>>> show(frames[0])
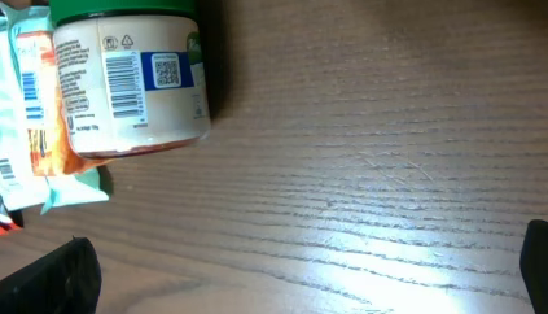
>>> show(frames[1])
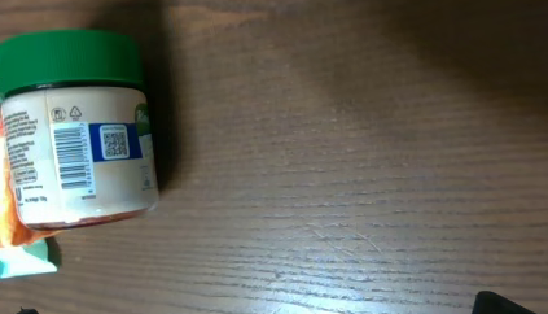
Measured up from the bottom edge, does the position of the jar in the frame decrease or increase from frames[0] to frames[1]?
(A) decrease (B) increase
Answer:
A
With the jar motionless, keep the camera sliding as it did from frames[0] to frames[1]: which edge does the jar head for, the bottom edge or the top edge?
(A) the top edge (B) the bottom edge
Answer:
B
